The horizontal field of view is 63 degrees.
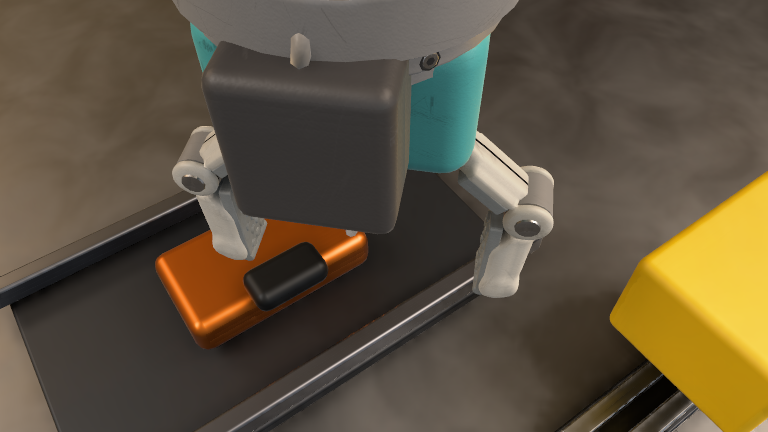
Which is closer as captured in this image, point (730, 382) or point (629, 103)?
point (730, 382)

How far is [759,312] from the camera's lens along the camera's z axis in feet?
0.687

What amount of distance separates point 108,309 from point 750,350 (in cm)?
26.7

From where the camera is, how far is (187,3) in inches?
4.12

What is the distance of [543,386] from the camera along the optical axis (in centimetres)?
28.5

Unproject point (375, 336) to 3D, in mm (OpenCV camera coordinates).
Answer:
(-4, 53, 276)

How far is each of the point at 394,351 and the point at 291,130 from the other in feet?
0.684

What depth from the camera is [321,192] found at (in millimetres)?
114

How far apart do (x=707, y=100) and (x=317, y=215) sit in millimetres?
365

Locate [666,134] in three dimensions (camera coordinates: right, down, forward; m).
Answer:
(0.171, -0.049, 0.384)

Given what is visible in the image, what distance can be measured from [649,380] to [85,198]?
11.96 inches

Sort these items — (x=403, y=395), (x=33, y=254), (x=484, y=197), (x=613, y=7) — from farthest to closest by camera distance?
(x=613, y=7) → (x=33, y=254) → (x=403, y=395) → (x=484, y=197)

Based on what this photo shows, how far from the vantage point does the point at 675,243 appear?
8.95 inches

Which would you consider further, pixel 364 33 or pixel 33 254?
pixel 33 254

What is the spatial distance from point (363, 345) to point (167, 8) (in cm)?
32.4

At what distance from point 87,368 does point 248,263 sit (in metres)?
0.085

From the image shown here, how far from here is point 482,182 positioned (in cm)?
15.5

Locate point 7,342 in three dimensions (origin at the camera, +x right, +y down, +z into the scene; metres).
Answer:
(-0.178, 0.060, 0.299)

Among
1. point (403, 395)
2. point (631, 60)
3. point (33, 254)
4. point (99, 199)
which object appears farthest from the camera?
point (631, 60)

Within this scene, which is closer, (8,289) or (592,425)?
(592,425)

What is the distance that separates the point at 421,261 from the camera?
31.7cm

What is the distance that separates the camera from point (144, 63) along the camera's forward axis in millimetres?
428

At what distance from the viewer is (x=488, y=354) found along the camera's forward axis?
0.294m
